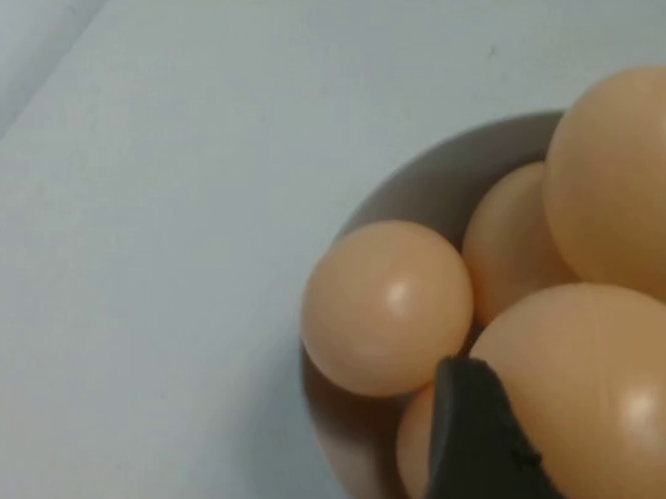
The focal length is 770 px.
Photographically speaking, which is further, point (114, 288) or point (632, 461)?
point (114, 288)

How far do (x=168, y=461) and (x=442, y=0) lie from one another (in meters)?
0.237

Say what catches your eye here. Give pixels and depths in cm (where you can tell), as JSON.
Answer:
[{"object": "small grey bowl", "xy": [431, 186]}, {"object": "egg", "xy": [627, 413], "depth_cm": 11.4}]

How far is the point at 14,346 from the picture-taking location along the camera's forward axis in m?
0.389

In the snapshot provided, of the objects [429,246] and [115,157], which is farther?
[115,157]

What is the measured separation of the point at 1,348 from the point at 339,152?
0.201m

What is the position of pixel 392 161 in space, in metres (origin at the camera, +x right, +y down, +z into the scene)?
(0.025, -0.038, 0.327)

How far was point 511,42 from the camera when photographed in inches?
12.85

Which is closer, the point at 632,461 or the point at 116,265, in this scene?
the point at 632,461

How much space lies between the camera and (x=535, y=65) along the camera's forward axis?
1.033 ft

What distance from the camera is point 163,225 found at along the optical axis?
377 millimetres

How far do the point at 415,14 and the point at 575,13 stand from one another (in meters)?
0.076

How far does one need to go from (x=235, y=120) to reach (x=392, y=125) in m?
0.091

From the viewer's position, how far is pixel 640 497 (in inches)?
4.39

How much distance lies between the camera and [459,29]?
0.344 metres

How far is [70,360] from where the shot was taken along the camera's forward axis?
14.36 inches

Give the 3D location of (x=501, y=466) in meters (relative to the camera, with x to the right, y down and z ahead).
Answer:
(0.018, 0.023, 0.082)

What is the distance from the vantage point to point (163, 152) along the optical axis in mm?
402
